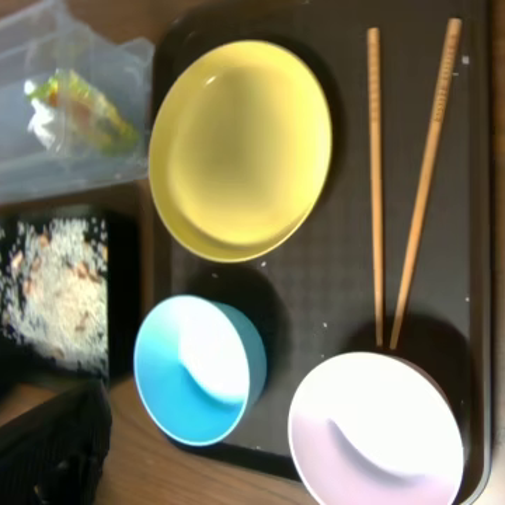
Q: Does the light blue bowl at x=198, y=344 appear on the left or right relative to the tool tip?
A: left
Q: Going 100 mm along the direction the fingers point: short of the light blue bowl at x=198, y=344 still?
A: yes
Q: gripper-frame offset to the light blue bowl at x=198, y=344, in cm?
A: 10.1 cm left, 17.5 cm down, 26.4 cm forward
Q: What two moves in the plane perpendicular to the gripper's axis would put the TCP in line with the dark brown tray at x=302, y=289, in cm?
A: 0.7 cm left, 11.2 cm down
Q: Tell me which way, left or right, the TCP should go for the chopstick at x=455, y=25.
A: right
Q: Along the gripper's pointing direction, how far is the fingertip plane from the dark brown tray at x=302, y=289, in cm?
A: 25.3 cm
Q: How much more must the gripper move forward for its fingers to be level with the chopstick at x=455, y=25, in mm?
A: 282 mm
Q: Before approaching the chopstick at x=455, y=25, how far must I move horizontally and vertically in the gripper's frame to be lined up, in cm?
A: 10.0 cm right, 8.3 cm up
